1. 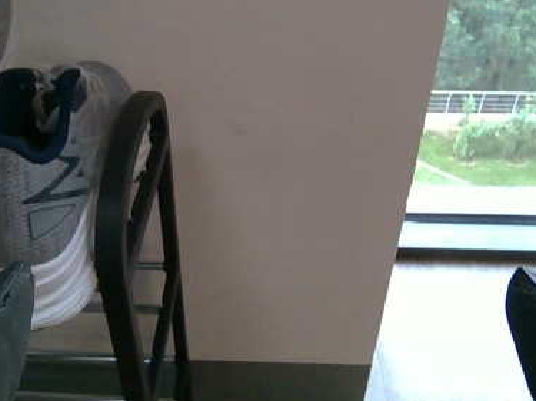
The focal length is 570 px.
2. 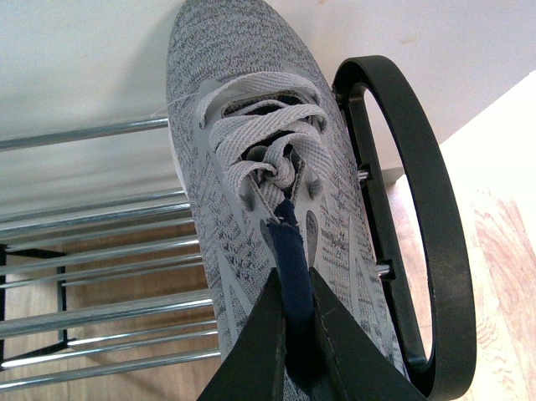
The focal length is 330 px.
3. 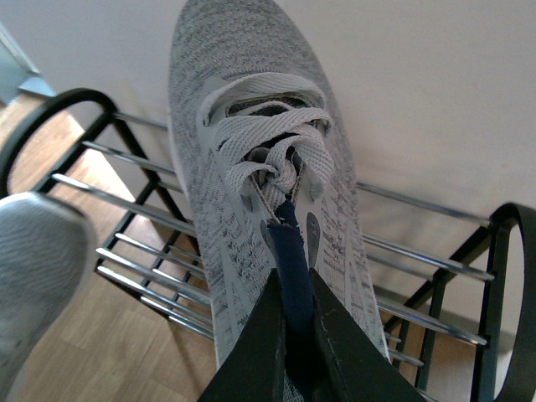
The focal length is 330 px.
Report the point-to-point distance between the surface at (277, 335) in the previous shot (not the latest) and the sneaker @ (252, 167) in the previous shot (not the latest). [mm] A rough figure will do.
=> Straight line: 47 millimeters.
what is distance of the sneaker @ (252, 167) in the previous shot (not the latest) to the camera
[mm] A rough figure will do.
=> 95 millimeters from the camera.
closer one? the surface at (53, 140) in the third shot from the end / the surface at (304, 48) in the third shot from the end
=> The surface at (53, 140) in the third shot from the end is in front.
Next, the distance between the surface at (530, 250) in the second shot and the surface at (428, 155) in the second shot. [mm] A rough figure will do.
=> approx 702 millimeters
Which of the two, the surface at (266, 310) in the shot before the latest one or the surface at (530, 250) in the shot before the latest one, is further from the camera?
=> I think the surface at (530, 250) in the shot before the latest one.
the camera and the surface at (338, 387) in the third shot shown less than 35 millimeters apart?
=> No.
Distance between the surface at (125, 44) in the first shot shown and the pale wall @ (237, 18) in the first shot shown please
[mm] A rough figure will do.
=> Around 94 millimeters.
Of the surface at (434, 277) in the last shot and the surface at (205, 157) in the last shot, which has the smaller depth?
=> Looks like the surface at (205, 157) in the last shot.
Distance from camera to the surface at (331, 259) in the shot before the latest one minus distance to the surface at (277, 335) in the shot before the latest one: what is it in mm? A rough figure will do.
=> Depth difference is 48 millimeters.
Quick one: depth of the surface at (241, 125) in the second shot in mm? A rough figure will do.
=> Its depth is about 106 millimeters.
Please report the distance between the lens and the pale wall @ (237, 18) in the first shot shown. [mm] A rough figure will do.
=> About 439 millimeters from the camera.
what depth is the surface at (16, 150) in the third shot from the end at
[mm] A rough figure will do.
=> Roughly 244 millimeters from the viewpoint.
